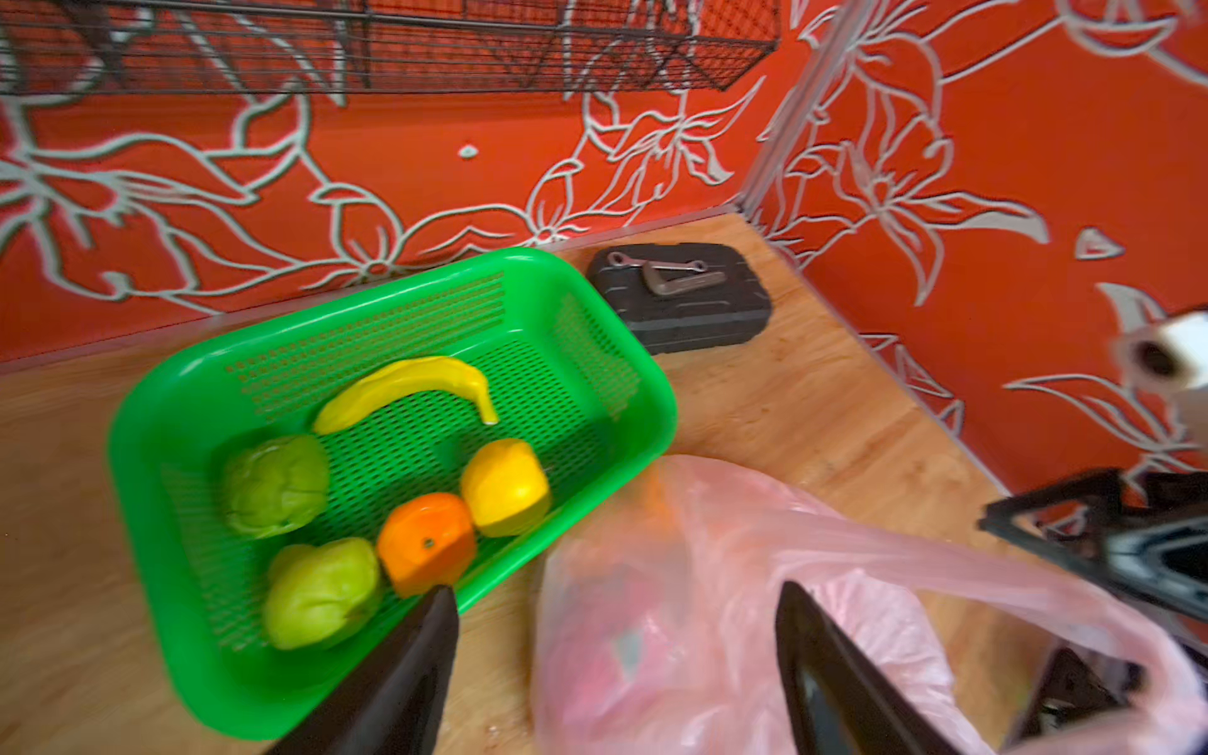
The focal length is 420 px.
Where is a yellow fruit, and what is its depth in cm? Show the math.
Location: (507, 486)
Edge pixels: (467, 506), (543, 471)
Size in pixels = √((543 − 467)² + (506 − 471)²) = 84 px
True size ≈ 6.4 cm
Distance = focal length × true size ÷ size in pixels = 420 × 6.4 ÷ 84 = 32.0 cm
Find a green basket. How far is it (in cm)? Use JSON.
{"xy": [659, 404], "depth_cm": 40.9}
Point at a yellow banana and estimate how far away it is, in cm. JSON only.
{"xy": [404, 385], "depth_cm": 41.6}
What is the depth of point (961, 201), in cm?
60.7
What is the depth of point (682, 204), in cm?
78.0
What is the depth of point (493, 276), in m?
0.454
